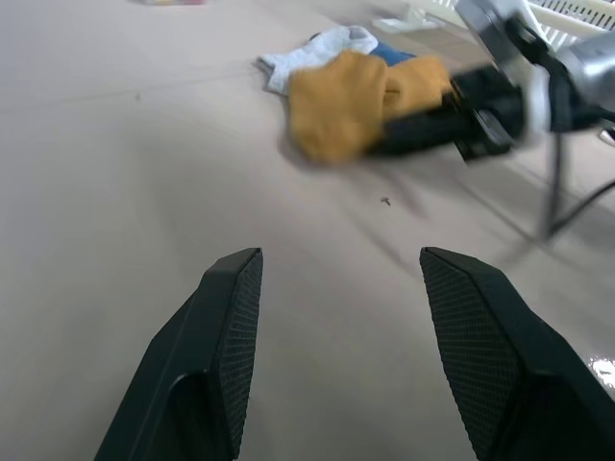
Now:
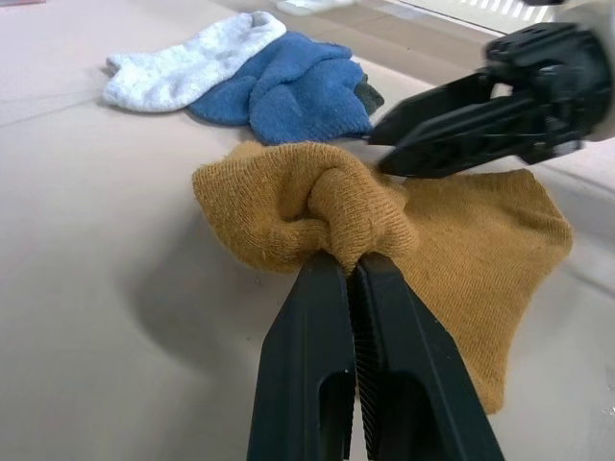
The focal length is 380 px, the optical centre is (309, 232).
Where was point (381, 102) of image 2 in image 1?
hidden
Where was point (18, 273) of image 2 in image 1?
[208, 166]
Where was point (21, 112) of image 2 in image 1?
[197, 79]
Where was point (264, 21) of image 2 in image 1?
[362, 35]
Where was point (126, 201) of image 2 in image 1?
[264, 141]
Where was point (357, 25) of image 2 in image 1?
[437, 46]
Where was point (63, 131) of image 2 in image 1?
[223, 94]
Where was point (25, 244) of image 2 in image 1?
[210, 153]
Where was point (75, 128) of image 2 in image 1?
[230, 93]
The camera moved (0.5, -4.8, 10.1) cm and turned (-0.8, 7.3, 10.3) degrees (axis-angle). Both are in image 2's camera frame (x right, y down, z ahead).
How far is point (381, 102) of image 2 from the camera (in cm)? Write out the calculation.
In image 1: hidden, so can't triangulate
Depth ≈ 28.2 cm
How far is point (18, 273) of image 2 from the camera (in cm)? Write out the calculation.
In image 1: (208, 166)
Lens distortion: too large to triangulate
Depth ≈ 14.4 cm
